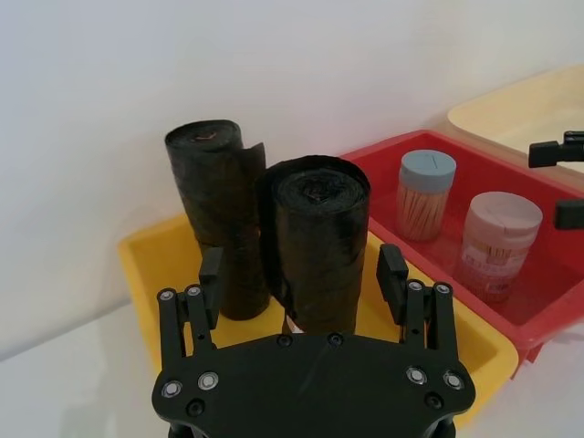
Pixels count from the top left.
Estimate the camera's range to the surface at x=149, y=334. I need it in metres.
0.215
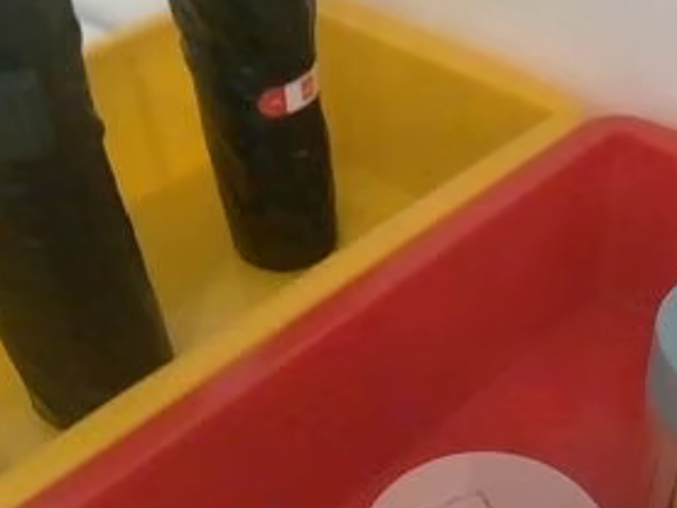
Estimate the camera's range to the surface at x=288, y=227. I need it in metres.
0.354
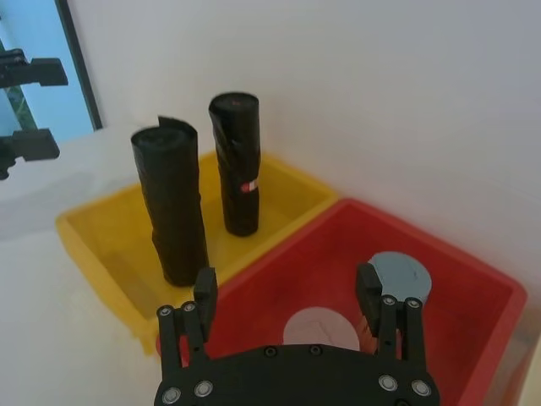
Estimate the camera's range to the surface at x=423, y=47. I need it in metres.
0.249
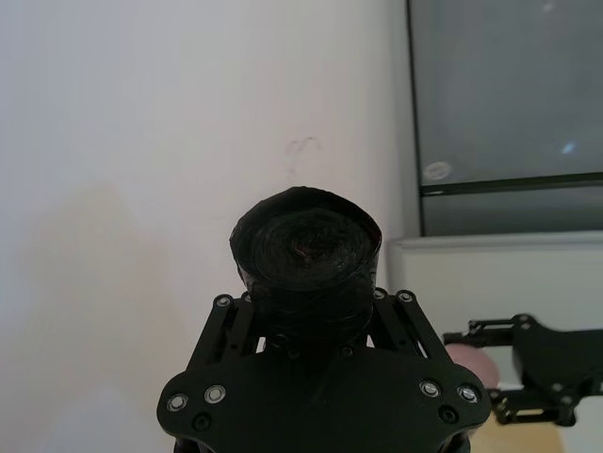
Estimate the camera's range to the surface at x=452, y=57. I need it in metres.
0.948
